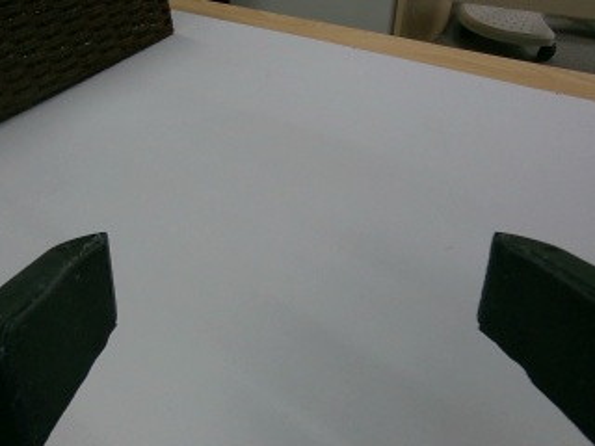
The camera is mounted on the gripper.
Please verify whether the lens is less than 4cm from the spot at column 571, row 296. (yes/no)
no
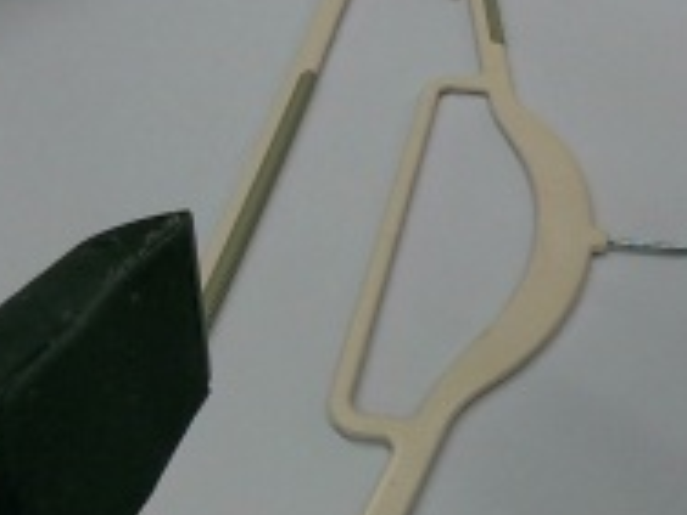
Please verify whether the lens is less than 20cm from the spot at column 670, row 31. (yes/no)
no
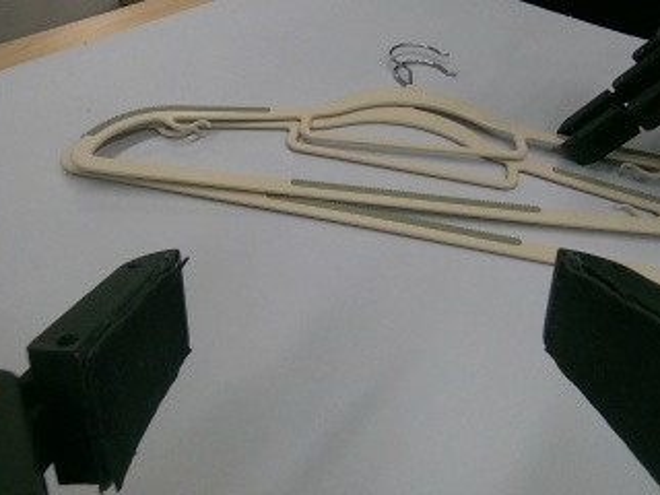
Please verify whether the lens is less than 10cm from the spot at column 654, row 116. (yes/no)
no
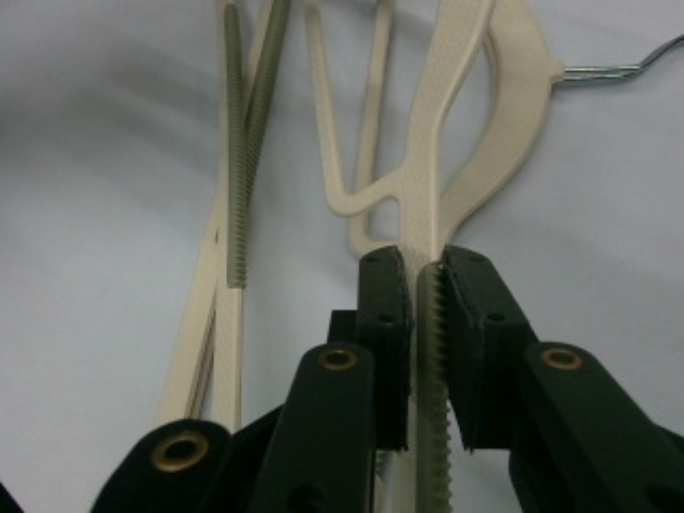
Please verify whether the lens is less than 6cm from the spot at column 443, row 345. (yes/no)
no
